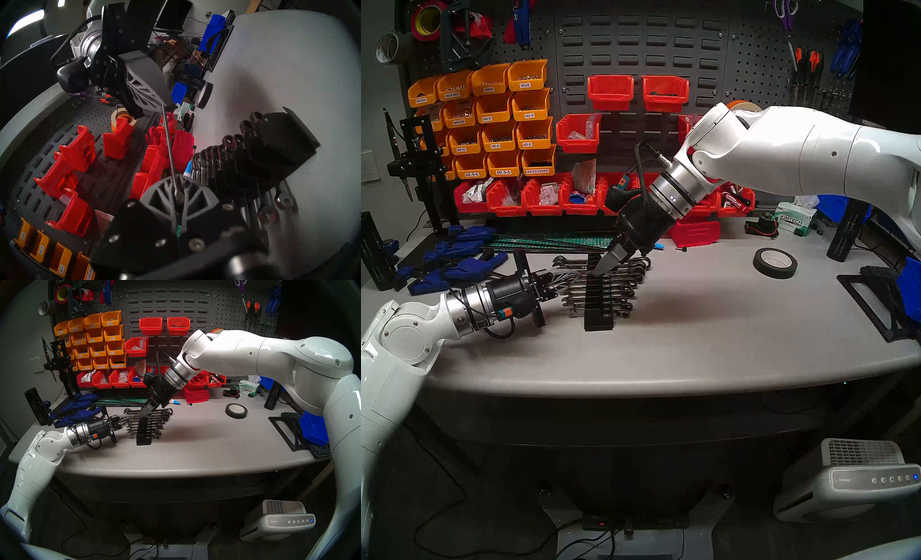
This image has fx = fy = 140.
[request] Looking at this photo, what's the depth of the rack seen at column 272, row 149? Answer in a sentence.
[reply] In camera coordinates, the rack seen at column 272, row 149 has a depth of 9.5 cm.
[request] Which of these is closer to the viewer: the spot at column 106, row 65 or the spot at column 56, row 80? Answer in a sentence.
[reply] Of the spot at column 106, row 65 and the spot at column 56, row 80, the lower depth value goes to the spot at column 106, row 65.
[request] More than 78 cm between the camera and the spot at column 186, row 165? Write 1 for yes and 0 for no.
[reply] 0
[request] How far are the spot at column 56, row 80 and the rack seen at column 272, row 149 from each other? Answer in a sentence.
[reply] The distance of the spot at column 56, row 80 from the rack seen at column 272, row 149 is about 113.7 cm.
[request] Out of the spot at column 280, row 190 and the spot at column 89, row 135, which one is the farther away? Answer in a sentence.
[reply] Of the spot at column 280, row 190 and the spot at column 89, row 135, the more remote from the camera is the spot at column 89, row 135.
